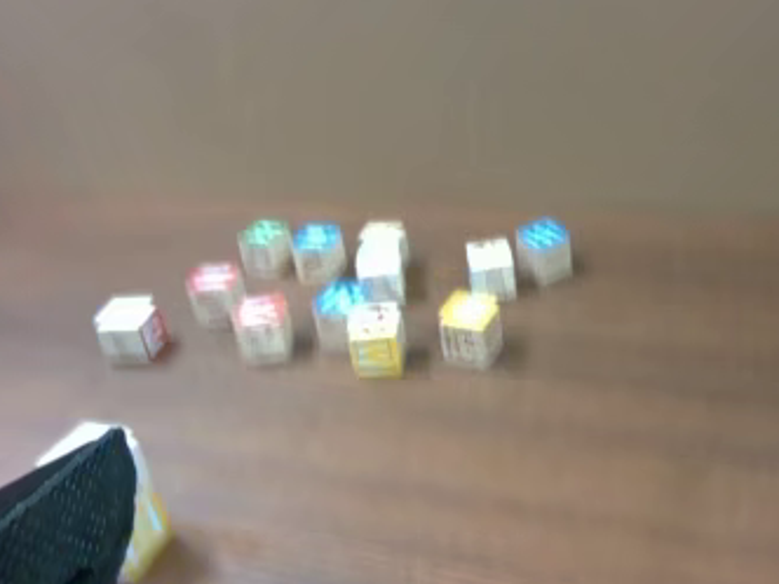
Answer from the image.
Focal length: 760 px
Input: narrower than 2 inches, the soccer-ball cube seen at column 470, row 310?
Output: Yep.
